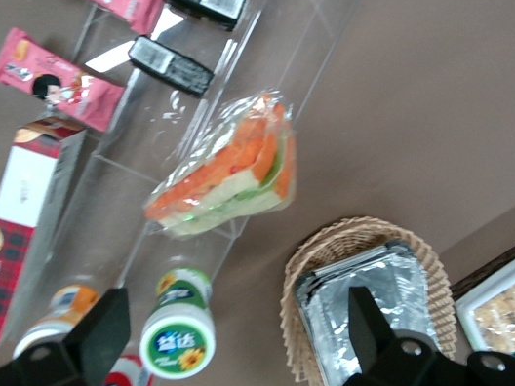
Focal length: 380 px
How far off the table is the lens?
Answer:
It's 48.4cm up.
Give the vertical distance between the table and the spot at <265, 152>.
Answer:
It's 23.3cm up.
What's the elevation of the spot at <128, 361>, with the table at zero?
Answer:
It's 16.2cm up.
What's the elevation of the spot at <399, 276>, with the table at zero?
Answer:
It's 5.9cm up.
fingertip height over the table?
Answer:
The tips are 34.3cm up.
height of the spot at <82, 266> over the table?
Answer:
Its height is 0.0cm.
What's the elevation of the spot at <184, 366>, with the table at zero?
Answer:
Its height is 23.3cm.
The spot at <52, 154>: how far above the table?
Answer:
Its height is 11.4cm.
